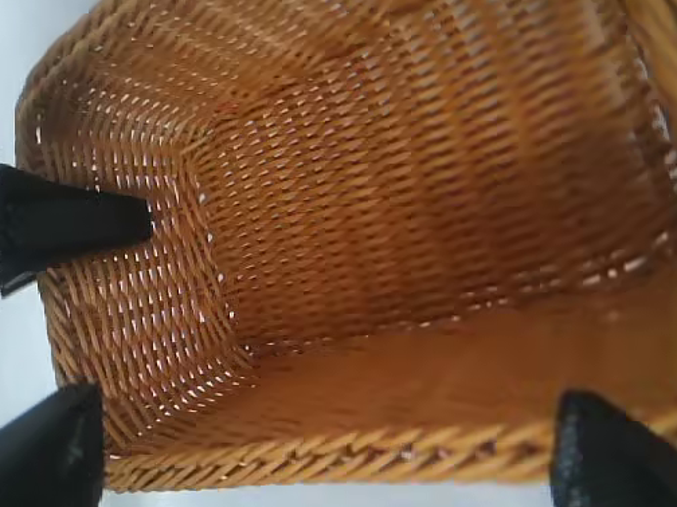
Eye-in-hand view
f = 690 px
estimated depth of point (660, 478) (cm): 9.0
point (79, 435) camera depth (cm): 10.9
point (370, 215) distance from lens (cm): 32.7
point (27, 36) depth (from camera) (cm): 56.6
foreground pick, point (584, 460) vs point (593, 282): point (584, 460)
